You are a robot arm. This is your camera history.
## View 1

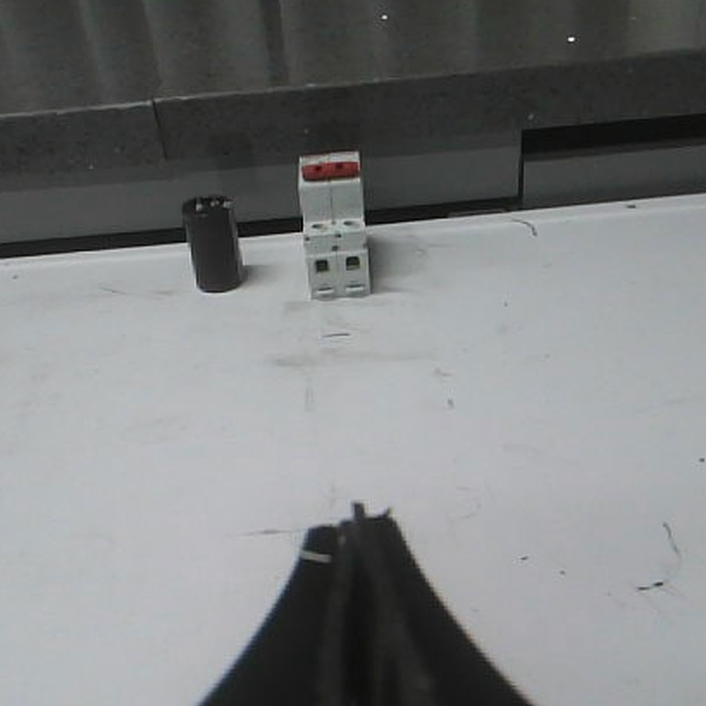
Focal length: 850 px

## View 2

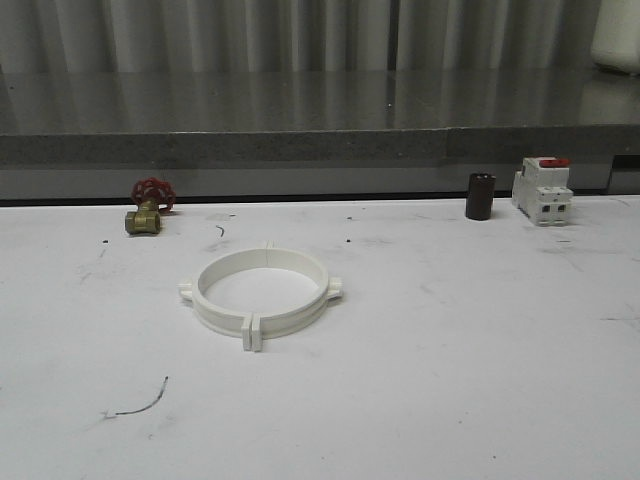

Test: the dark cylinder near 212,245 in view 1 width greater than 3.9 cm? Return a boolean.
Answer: False
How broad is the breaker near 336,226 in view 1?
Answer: 3.5 cm
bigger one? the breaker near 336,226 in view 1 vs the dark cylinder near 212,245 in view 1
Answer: The breaker
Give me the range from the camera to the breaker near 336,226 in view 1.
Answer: 46.9 cm
